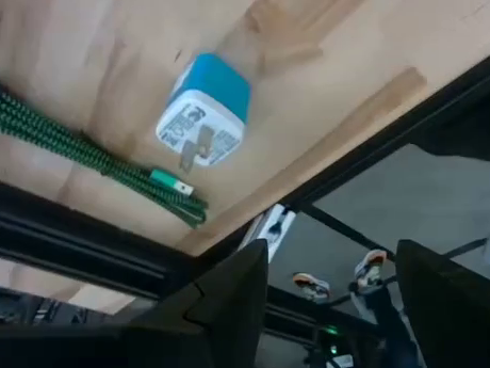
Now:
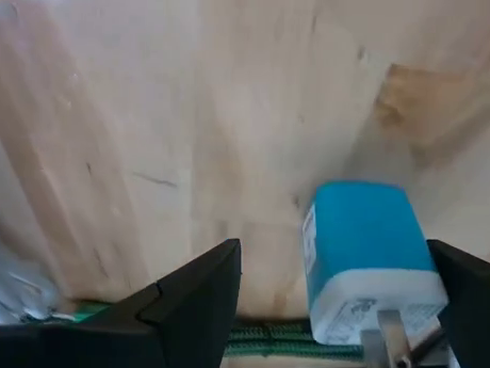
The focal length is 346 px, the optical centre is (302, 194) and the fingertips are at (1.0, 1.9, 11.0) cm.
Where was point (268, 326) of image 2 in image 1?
[113, 162]
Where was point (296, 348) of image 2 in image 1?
[130, 179]
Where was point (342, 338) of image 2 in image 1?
[173, 140]
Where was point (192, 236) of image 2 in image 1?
[92, 43]
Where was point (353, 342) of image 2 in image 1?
[177, 151]
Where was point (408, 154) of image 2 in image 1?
[256, 58]
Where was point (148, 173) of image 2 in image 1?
out of view
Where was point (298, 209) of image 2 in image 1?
[176, 63]
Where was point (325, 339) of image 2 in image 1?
[162, 136]
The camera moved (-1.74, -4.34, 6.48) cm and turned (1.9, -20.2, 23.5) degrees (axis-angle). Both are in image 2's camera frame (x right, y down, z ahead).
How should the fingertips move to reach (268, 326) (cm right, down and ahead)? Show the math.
In image 1: (113, 162)
Lens distortion: small
With the camera's turn undone = (113, 162) rotated by (-1.9, 20.2, -23.5) degrees = (252, 222)
Disparity in y = 222 - 326 = -104 px
Pixels from centre = 222 - 194 = 28 px
Depth = (focal length · move down - pixels from centre · move ahead) / disparity = (346 · (-4.34) - 28 · 6.48) / (-104) = (-1501.64 - 181.44) / (-104) = -1683.08 / (-104) = 16.2 cm
Right of the camera = (x - centre x) · depth / focal length = (268 - 302) · 16.2 / 346 = -1.6 cm
Down from the camera = (y - centre y) · depth / focal length = (326 - 194) · 16.2 / 346 = 6.2 cm
Offset = (right, down, depth) - fingertips = (-1.6, 6.2, 16.2) - (1.0, 1.9, 11.0) = (-2.6, 4.3, 5.2) cm
Between the fingers? no
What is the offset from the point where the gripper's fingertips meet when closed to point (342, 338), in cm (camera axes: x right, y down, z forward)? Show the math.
In image 1: (173, 140)
Lens distortion: small
With the camera's turn undone = (173, 140) rotated by (-1.9, 20.2, -23.5) degrees = (290, 183)
Disparity in y = 183 - 338 = -155 px
Pixels from centre = 183 - 194 = -11 px
Depth = (focal length · move down - pixels from centre · move ahead) / disparity = (346 · (-4.34) - (-11) · 6.48) / (-155) = (-1501.64 - (-71.28)) / (-155) = -1430.36 / (-155) = 9.2 cm
Right of the camera = (x - centre x) · depth / focal length = (342 - 302) · 9.2 / 346 = 1.1 cm
Down from the camera = (y - centre y) · depth / focal length = (338 - 194) · 9.2 / 346 = 3.8 cm
Offset = (right, down, depth) - fingertips = (1.1, 3.8, 9.2) - (1.0, 1.9, 11.0) = (0.1, 1.9, -1.8) cm
Between the fingers? maybe
